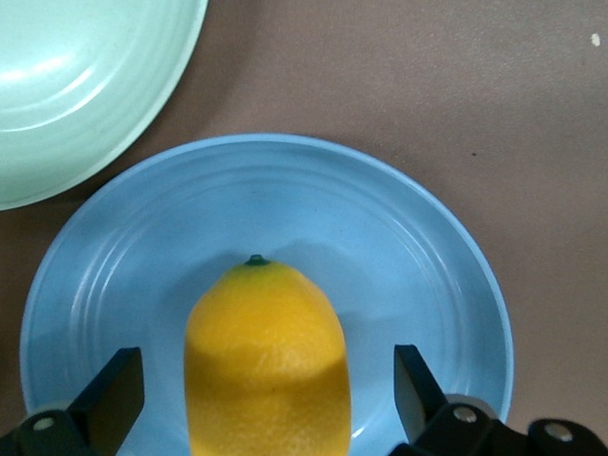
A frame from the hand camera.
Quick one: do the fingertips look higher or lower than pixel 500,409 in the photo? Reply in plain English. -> In the photo, the fingertips appear higher than pixel 500,409.
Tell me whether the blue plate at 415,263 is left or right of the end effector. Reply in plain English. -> Compared with the jaws, the blue plate at 415,263 is off to the right.
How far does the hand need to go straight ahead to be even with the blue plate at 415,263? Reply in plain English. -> The fingertips would come level with the blue plate at 415,263 after a forward move of 0.010 metres.
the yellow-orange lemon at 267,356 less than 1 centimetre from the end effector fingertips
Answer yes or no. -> no
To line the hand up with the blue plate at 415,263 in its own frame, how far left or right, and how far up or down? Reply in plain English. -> The in-plane displacement from the gripper axis to the blue plate at 415,263 amounts to 0.059 metres to the right and 0.033 metres up.
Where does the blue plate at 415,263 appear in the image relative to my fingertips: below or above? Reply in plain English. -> In the image, the blue plate at 415,263 is above the fingertips.
